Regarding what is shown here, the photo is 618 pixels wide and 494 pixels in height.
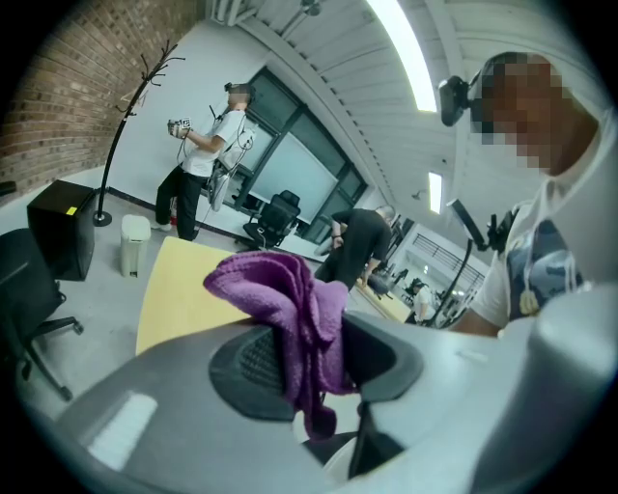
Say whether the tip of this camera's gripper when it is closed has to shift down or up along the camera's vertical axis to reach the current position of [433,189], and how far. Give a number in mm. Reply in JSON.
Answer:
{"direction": "up", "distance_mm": 845}

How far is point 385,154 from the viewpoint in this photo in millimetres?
2386

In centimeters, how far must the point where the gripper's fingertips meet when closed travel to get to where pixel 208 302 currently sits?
36.9

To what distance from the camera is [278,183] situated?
2.460 m

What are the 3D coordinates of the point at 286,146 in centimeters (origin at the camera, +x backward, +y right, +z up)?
(-216.1, -36.4, 159.2)

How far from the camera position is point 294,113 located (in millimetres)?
1911

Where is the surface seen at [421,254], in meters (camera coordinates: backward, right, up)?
(-4.304, 3.938, -0.449)

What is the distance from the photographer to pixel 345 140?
2.360 m

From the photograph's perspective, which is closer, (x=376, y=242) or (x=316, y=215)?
(x=376, y=242)

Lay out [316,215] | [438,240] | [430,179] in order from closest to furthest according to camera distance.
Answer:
1. [430,179]
2. [316,215]
3. [438,240]

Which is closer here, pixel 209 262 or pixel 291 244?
pixel 209 262

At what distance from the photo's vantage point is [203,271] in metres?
0.408

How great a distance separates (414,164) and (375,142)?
82.0cm

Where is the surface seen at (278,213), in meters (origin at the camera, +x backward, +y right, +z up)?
(-2.137, -0.444, 0.417)

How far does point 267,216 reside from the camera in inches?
84.69

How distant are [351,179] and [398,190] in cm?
129.0

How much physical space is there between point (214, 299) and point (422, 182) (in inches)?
135.67

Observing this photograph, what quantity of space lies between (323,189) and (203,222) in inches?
92.98

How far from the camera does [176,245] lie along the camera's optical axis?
1.358 feet

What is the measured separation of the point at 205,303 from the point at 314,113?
2.908m

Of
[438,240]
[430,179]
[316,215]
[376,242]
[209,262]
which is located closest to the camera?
[209,262]

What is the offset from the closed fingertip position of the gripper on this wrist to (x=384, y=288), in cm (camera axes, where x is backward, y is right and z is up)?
(-131.2, 81.8, -46.2)

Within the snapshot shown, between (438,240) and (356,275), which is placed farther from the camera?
(438,240)

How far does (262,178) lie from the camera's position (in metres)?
2.245

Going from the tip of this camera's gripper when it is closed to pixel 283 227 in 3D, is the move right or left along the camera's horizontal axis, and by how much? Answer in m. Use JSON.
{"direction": "left", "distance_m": 0.380}

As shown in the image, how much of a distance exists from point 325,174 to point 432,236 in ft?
14.225

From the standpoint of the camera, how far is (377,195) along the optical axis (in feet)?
11.627
